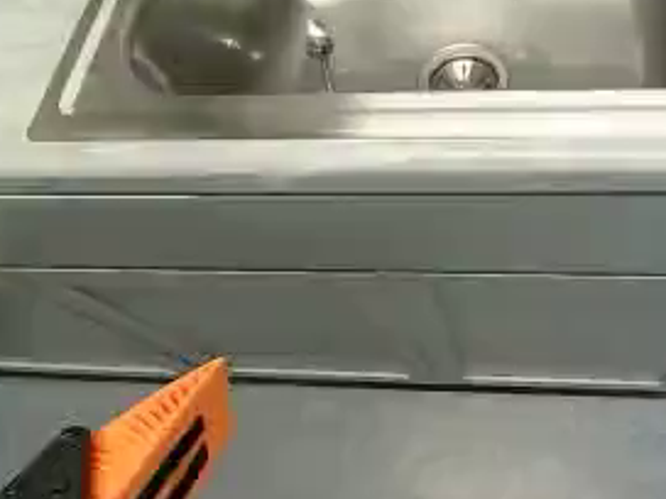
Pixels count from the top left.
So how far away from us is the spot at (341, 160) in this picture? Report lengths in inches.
Depth: 17.3 inches.
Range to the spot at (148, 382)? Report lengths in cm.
Its depth is about 136.7 centimeters.
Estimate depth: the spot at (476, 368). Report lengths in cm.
Approximately 100.2 centimeters.
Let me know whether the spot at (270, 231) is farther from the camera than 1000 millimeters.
No.
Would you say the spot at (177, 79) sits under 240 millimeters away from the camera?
No.
